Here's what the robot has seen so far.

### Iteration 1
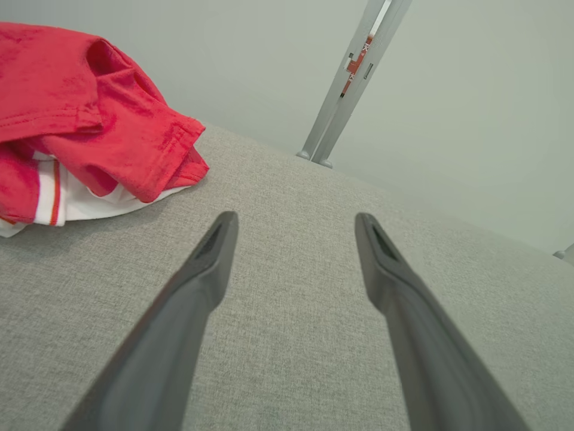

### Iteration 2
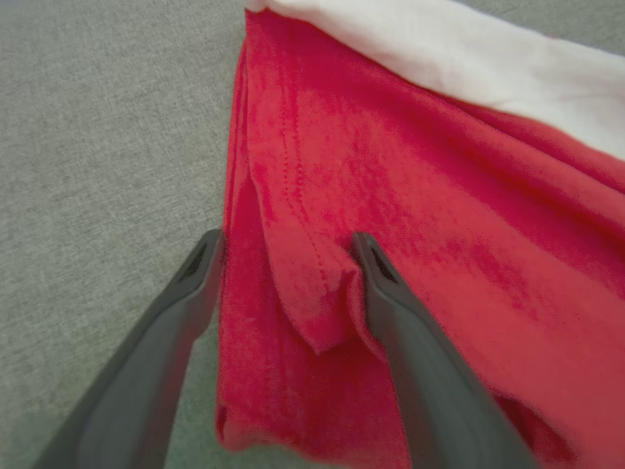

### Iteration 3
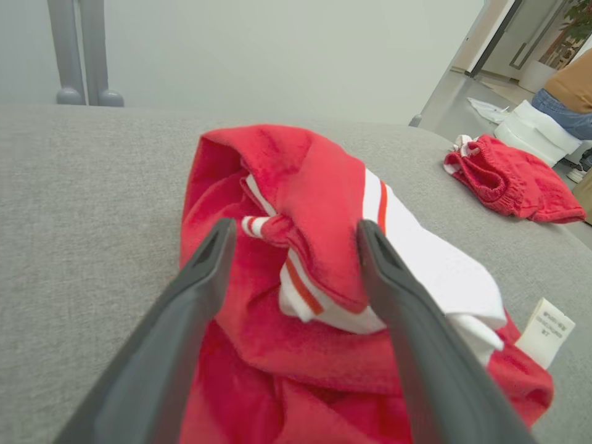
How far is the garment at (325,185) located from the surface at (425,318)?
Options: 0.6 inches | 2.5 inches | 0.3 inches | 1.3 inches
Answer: 2.5 inches
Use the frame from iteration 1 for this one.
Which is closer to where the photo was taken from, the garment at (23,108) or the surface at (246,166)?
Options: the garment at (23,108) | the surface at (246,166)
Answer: the garment at (23,108)
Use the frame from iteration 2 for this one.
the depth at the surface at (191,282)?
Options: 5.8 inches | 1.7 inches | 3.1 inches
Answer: 3.1 inches
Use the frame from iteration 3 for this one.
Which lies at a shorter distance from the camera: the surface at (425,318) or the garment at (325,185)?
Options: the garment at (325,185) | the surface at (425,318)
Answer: the surface at (425,318)
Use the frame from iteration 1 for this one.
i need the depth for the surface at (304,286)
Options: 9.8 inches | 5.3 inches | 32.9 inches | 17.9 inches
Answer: 9.8 inches
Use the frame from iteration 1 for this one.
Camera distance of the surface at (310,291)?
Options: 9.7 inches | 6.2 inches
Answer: 9.7 inches
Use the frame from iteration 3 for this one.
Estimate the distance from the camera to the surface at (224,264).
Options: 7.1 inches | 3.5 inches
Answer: 3.5 inches
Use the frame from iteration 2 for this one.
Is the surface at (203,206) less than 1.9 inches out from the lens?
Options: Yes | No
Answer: No
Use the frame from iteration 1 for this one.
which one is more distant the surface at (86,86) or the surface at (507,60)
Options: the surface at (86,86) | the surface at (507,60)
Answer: the surface at (507,60)
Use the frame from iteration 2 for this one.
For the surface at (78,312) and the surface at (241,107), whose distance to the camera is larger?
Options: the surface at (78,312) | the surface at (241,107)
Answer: the surface at (241,107)
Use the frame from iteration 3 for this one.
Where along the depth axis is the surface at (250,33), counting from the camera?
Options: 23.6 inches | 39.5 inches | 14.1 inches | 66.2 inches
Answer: 23.6 inches
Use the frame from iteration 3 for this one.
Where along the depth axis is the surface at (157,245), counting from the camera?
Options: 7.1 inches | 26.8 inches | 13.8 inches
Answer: 7.1 inches
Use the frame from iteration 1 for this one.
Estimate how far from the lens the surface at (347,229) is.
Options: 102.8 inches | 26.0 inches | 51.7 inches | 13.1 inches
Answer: 13.1 inches
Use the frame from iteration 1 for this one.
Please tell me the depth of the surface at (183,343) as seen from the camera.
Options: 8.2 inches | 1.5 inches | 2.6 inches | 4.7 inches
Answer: 2.6 inches
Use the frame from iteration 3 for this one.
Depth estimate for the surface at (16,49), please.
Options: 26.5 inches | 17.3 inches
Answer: 17.3 inches
